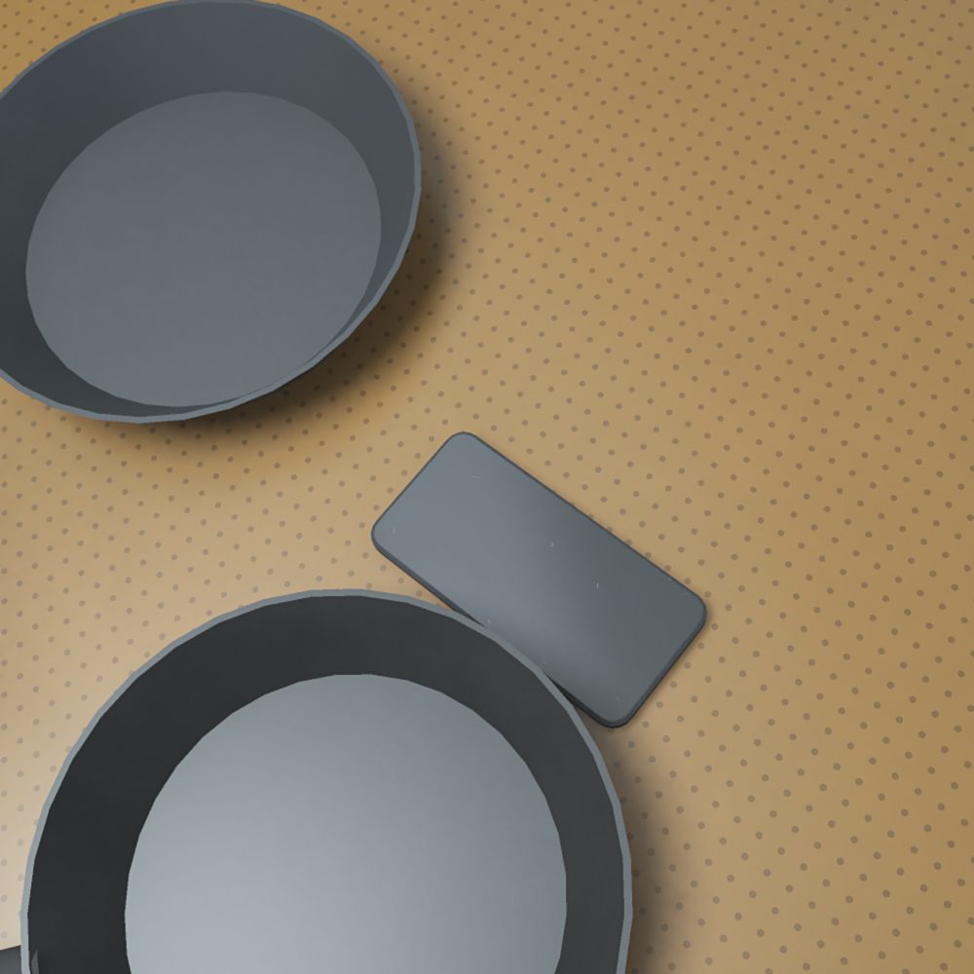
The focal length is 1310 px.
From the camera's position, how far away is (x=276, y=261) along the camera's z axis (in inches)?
25.97

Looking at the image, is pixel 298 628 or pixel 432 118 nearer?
pixel 298 628

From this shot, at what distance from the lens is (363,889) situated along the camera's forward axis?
543 millimetres

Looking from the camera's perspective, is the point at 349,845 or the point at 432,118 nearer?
the point at 349,845

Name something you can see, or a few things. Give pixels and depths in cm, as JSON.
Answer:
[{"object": "pan", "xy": [196, 207], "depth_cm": 67.7}]

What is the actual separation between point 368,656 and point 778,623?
0.586 ft

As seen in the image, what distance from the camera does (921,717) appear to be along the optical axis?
1.797ft

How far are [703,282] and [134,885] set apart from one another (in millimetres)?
377

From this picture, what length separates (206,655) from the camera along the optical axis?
555mm

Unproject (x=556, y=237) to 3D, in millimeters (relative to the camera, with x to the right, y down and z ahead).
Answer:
(35, -124, 652)

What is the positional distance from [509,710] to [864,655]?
0.154 m

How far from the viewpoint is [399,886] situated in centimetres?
54.2

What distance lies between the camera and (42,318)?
0.662 meters

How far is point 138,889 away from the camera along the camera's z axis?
55.3 cm

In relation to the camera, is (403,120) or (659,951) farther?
(403,120)

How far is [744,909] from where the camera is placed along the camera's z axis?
1.732 ft

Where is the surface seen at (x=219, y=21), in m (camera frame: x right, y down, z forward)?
(-0.139, -0.241, 0.679)

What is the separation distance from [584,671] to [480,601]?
0.056 m
